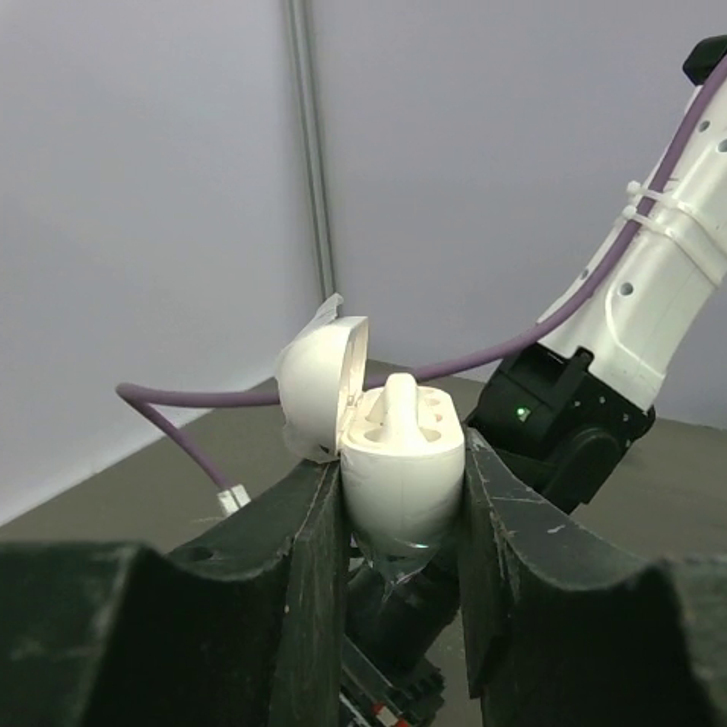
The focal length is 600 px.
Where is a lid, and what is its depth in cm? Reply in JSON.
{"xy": [323, 365], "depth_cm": 10.9}
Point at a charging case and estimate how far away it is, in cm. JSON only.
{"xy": [394, 434], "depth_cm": 10.9}
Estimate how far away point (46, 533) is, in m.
0.635
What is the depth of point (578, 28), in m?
0.729
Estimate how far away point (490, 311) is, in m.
0.937
